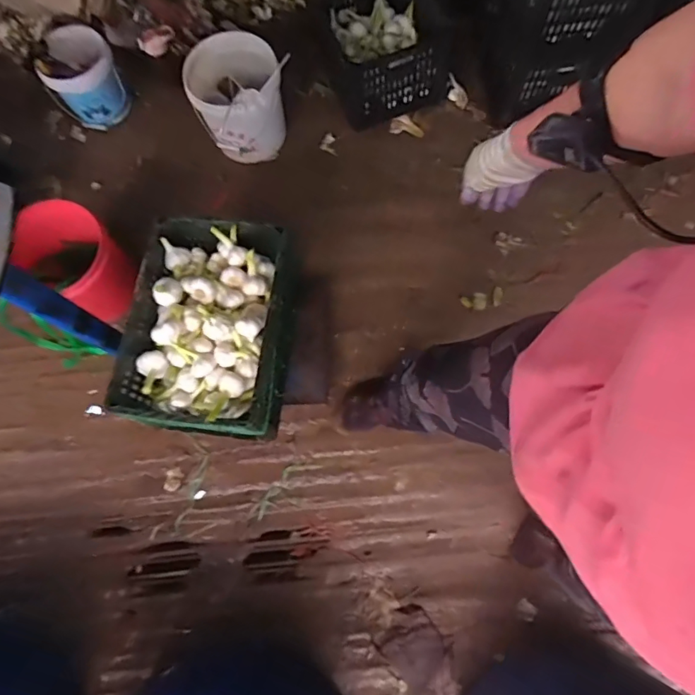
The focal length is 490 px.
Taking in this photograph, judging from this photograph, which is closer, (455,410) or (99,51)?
(455,410)

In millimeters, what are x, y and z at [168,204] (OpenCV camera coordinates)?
(-502, -401, 1372)

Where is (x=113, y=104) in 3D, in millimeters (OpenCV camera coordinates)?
(-665, -689, 1390)

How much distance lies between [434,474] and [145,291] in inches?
30.01

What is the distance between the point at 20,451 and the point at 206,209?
772 mm

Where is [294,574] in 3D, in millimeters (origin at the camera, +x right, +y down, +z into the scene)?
(-123, 523, 1128)

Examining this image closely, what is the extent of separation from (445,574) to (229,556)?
49.8cm

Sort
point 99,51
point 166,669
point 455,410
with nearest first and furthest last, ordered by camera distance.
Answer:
point 455,410, point 166,669, point 99,51

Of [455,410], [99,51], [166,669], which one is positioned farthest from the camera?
[99,51]

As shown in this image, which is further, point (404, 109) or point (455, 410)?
point (404, 109)

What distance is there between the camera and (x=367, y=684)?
3.481 ft

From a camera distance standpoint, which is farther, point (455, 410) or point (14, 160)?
point (14, 160)

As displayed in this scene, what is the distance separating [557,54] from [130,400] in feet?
4.081

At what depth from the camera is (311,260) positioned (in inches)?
49.23

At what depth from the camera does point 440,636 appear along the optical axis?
107.5 centimetres

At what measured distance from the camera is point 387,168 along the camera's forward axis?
1.369m

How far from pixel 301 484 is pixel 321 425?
148 millimetres

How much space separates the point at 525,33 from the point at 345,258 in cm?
67.5

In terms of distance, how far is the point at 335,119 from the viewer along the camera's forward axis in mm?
1403

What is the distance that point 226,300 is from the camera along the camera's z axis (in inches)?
39.52

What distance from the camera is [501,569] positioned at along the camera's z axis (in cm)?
109.5

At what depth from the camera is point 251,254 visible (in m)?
1.013

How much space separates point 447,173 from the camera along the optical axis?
1.350 metres
